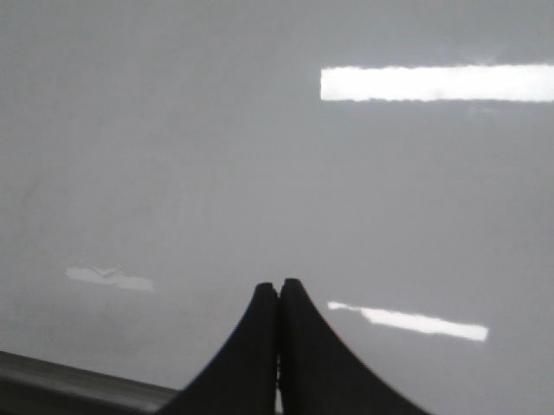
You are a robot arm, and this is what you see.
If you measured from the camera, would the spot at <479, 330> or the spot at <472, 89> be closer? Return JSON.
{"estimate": "spot at <479, 330>"}
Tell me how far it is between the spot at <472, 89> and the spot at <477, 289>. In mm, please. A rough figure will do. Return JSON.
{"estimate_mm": 149}
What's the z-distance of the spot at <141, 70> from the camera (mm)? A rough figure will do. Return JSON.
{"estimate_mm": 400}
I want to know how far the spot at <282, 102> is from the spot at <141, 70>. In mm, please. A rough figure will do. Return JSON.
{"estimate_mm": 145}
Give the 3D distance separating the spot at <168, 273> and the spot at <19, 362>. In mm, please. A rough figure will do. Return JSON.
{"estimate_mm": 133}
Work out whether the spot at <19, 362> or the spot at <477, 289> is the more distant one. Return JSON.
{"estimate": "spot at <19, 362>"}
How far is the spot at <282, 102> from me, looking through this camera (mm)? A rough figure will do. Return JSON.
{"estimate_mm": 356}
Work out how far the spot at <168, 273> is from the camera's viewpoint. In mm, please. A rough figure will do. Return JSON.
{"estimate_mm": 330}
